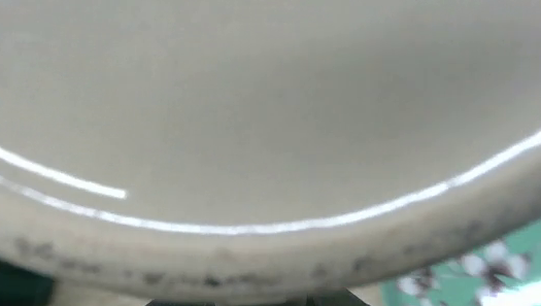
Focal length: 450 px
Order the surface at (21, 3) and the surface at (503, 192) by distance to the camera: which is closest?

The surface at (503, 192)

Along the viewing direction, how far away is the surface at (124, 193) (inches)?

2.9 inches

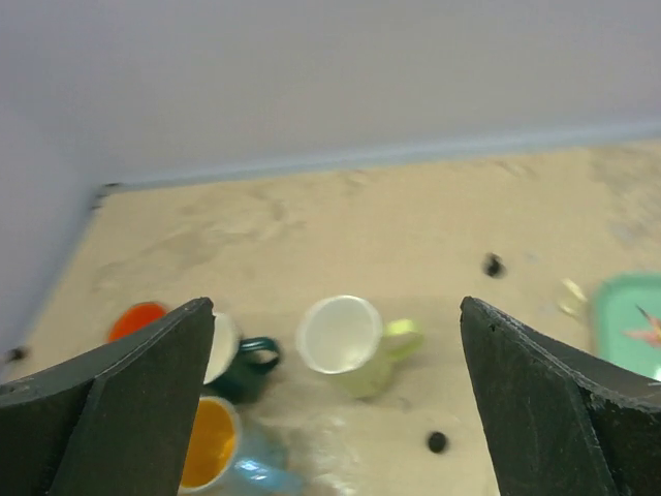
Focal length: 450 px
Order the surface at (400, 306) and the surface at (654, 389) by distance to the camera: which is closest?

The surface at (654, 389)

Along the viewing direction, how far away is the surface at (272, 199) (inches)?

29.1 inches

